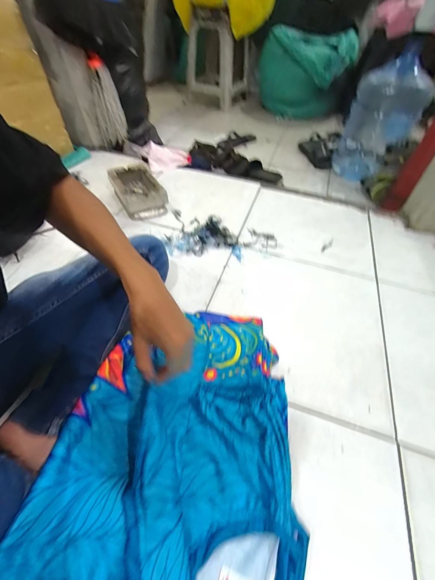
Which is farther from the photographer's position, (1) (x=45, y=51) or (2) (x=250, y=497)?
(1) (x=45, y=51)

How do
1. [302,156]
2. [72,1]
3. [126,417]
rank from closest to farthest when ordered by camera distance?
[126,417] < [72,1] < [302,156]

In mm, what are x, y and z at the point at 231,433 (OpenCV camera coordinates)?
(23, 229, 399)

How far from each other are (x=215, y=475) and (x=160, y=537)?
0.100m

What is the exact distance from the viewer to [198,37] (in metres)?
1.420

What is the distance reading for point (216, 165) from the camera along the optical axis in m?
1.207

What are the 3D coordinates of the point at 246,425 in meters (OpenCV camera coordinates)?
(0.047, 0.217, 0.399)

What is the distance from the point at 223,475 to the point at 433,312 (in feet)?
2.004

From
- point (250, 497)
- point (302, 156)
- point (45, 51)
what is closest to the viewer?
point (250, 497)

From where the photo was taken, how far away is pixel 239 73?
1542 mm

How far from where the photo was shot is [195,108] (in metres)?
1.686

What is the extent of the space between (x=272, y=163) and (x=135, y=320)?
3.847ft

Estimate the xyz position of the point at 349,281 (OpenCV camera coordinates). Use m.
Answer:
(0.346, -0.022, 0.653)

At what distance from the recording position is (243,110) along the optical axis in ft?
5.443

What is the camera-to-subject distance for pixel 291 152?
1.261m

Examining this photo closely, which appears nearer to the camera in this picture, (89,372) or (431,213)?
(89,372)

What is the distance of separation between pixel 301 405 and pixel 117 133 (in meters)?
1.231

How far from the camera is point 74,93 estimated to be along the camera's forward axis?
92.2 cm

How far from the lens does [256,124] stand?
1.567m

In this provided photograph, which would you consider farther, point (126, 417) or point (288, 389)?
point (288, 389)

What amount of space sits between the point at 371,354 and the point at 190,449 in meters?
0.401

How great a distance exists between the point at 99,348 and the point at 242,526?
13.29 inches

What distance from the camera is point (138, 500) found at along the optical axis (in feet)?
1.012
